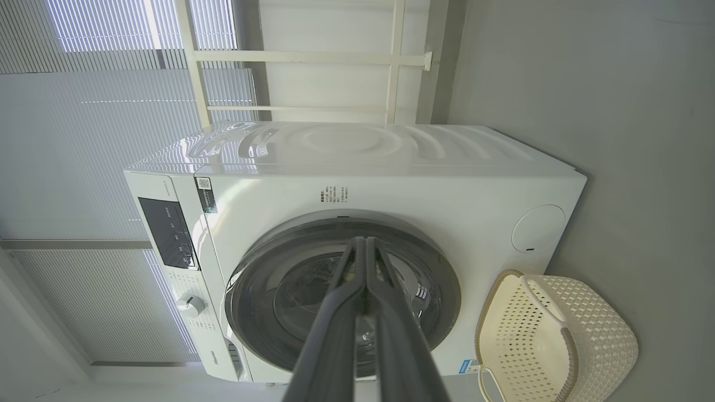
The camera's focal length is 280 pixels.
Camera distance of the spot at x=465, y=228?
0.481 meters
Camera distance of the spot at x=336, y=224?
0.424 meters
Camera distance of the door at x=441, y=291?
0.491 meters
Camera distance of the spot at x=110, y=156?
1.263 meters
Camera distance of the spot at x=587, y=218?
0.473 meters
